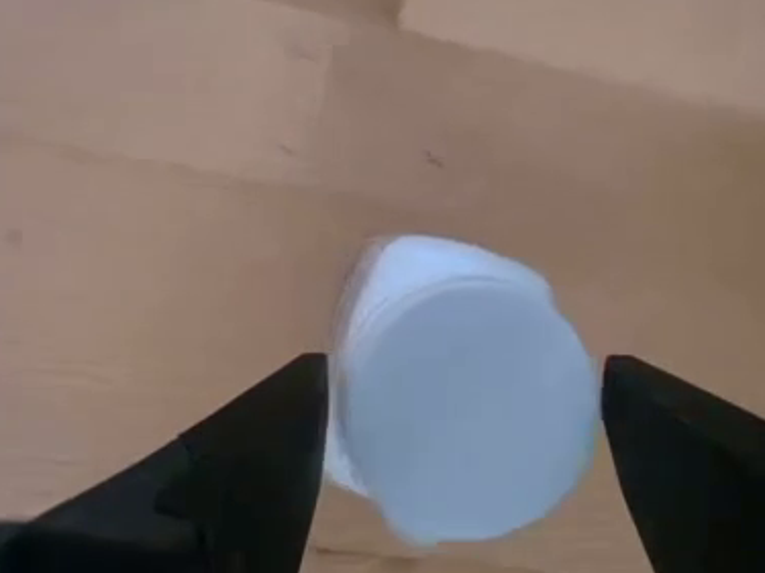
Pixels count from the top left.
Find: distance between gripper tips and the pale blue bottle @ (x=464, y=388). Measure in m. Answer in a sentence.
The straight-line distance between the gripper tips and the pale blue bottle @ (x=464, y=388) is 0.012 m.
